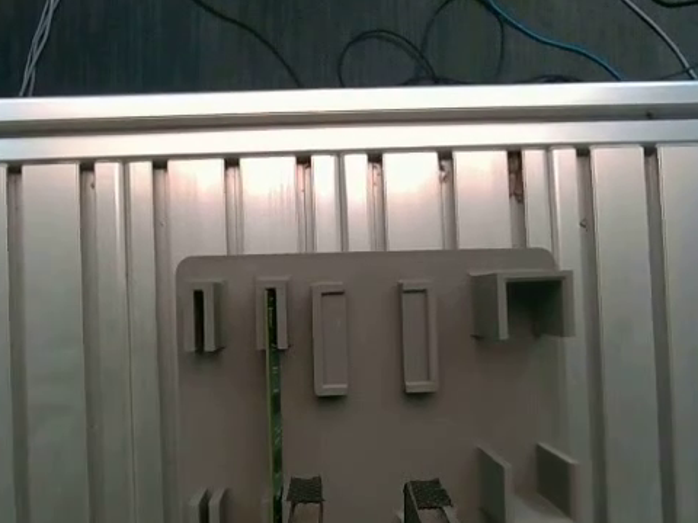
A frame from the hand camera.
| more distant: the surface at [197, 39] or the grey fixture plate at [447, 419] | the surface at [197, 39] |
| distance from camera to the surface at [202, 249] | 12 in |
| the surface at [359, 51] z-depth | 47 in |
